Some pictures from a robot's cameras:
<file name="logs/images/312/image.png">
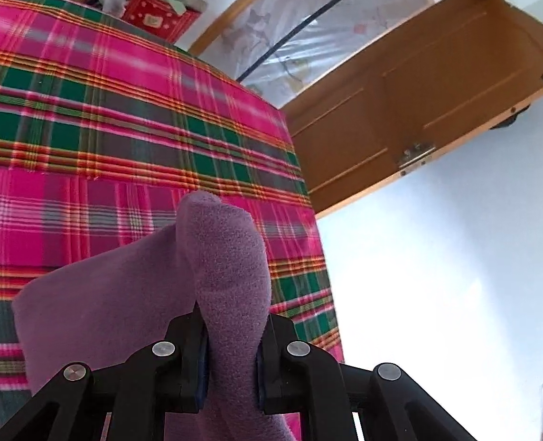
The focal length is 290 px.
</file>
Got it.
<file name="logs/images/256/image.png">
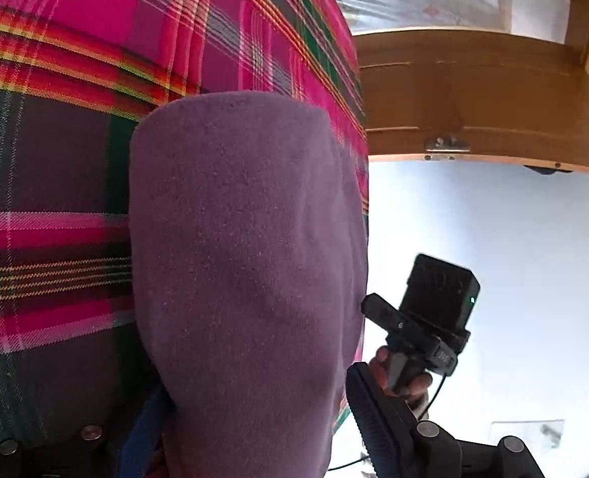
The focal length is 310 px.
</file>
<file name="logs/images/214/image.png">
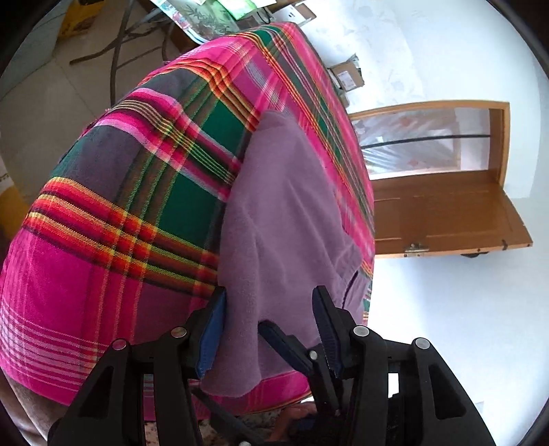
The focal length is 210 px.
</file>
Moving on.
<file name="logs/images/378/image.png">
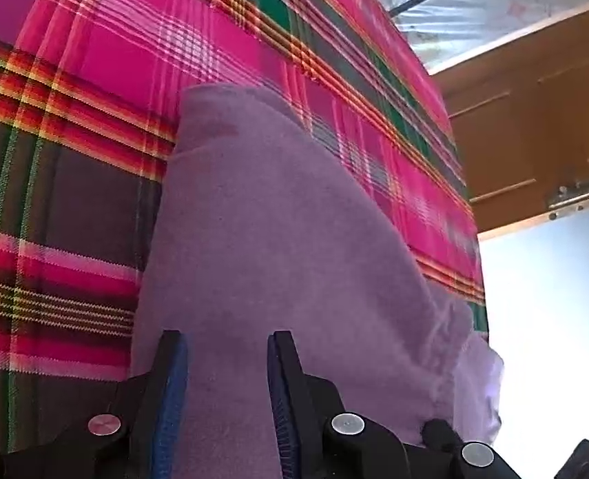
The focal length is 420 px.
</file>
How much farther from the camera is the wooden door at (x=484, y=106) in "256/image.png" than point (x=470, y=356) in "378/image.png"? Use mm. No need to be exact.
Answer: 704 millimeters
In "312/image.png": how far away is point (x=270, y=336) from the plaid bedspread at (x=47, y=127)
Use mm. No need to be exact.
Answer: 305 millimeters
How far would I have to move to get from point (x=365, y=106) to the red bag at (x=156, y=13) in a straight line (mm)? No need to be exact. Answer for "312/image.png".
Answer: 1092 millimeters
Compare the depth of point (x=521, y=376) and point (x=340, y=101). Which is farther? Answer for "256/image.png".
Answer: point (x=521, y=376)
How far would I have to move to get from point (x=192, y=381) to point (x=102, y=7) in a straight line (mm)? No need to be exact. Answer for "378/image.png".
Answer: 156 millimeters
